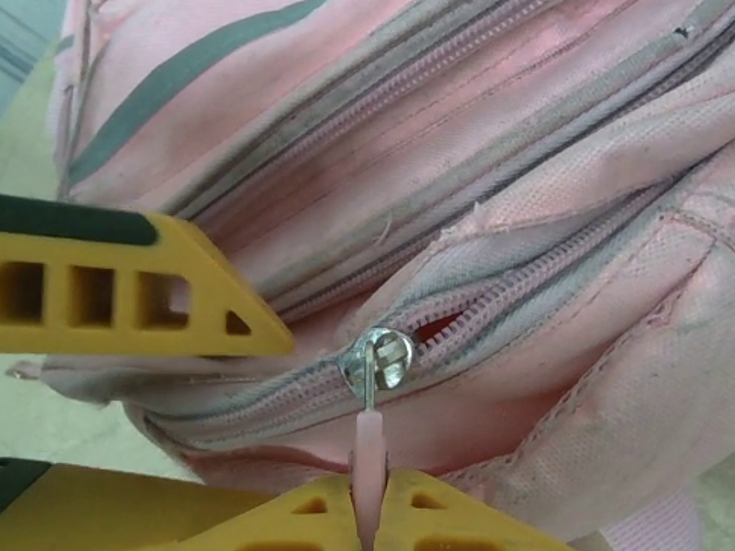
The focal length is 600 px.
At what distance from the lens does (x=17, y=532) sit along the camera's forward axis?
113mm

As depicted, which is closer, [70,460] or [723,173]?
[723,173]

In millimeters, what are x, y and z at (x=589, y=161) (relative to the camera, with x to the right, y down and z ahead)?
(43, -22, 116)

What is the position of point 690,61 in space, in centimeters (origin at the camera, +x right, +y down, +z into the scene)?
(6.5, -4.3, 12.1)

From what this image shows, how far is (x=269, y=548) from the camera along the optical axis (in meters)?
0.071

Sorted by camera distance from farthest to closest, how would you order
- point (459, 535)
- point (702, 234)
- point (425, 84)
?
point (425, 84), point (702, 234), point (459, 535)

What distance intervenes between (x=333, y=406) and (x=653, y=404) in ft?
0.213

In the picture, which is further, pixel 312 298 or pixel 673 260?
pixel 312 298

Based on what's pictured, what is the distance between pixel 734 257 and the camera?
0.374 ft

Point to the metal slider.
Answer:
(380,358)

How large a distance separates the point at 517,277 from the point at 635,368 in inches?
1.16

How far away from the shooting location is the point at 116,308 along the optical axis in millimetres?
104

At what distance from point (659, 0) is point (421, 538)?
0.387 feet

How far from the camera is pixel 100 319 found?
4.16 inches

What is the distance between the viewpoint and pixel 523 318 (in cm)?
11.9

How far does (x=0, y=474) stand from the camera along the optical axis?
0.140m

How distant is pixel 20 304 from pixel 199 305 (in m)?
0.029

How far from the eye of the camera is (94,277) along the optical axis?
106 mm
